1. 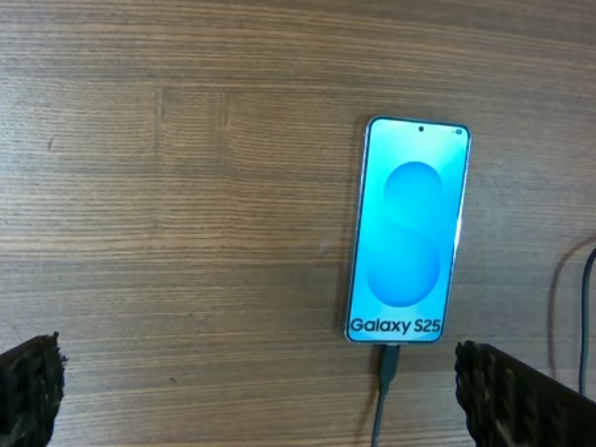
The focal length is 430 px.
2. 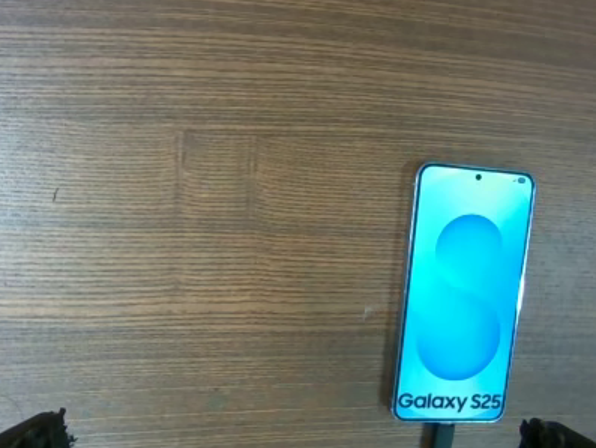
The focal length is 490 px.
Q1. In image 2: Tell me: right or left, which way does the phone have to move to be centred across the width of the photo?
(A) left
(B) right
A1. (A)

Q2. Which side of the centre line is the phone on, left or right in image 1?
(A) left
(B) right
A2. (B)

